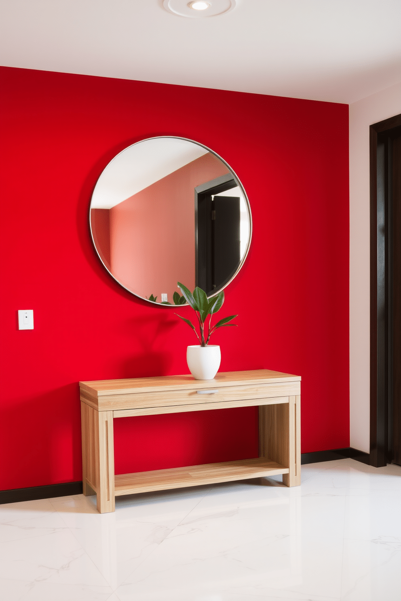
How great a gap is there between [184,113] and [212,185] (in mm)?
455

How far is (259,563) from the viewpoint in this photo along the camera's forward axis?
223 centimetres

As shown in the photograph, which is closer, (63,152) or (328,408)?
(63,152)

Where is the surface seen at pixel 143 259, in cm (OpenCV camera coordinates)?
(-33, -24, 323)

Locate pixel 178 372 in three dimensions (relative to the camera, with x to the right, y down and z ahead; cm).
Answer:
(-13, 43, 335)

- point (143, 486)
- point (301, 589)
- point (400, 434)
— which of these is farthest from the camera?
point (400, 434)

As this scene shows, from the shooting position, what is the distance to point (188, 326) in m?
3.38

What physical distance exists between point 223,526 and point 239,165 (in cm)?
208

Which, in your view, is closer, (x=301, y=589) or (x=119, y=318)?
(x=301, y=589)

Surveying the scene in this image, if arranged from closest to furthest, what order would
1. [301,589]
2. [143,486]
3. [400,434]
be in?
[301,589] → [143,486] → [400,434]

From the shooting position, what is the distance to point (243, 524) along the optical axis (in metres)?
2.64

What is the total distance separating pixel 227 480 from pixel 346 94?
8.12 ft

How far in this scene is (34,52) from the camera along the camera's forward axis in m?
2.81

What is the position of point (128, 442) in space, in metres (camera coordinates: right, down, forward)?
(-0.41, 0.81, 3.22)

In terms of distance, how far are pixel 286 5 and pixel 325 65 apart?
0.74 m

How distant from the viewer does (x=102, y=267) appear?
3.18m

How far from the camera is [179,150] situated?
3.32 meters

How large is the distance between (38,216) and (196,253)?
36.4 inches

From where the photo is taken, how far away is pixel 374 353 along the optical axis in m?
3.54

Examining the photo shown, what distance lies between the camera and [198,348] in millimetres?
3090

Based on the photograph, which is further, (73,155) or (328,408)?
(328,408)

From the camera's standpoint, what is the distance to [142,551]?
92.7 inches

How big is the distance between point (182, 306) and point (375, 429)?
1.46 meters
